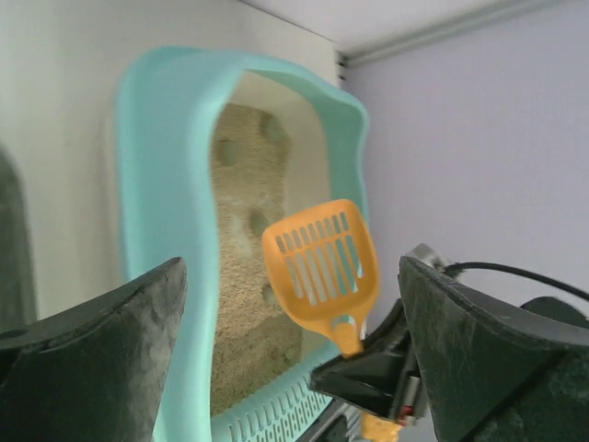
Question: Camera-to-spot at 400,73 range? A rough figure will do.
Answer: 0.77 metres

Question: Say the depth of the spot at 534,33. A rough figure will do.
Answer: 0.62 metres

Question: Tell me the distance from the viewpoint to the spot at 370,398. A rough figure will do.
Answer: 0.33 metres

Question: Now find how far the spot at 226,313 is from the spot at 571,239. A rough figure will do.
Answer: 0.61 metres

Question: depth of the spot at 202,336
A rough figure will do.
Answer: 0.29 metres

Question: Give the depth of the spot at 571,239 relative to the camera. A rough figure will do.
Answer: 0.63 metres

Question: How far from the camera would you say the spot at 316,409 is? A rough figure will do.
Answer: 0.48 metres

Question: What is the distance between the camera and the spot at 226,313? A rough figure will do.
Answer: 0.49 metres

